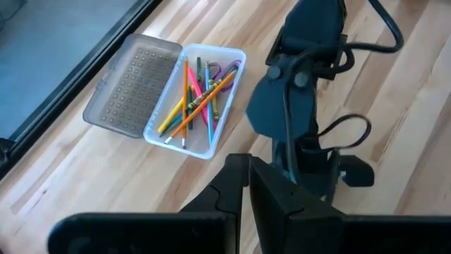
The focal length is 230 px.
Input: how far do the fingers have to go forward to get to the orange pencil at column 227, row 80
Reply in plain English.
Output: Approx. 13.3 inches.
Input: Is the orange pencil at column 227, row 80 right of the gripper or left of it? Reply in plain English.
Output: Confirmed: left.
